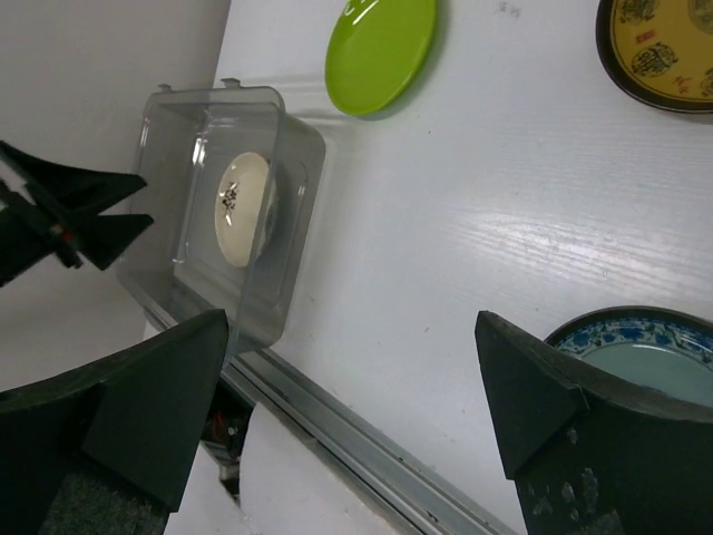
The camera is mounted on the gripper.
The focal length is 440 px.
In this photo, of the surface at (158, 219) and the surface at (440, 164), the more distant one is the surface at (158, 219).
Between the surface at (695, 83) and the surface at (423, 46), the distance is 219 millimetres.
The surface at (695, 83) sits 256 millimetres from the camera.
